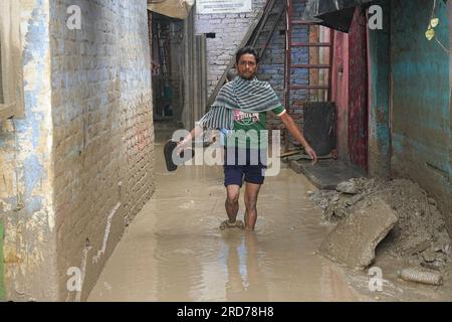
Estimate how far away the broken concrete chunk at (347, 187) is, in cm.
723.4
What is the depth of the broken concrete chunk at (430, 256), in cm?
511.3
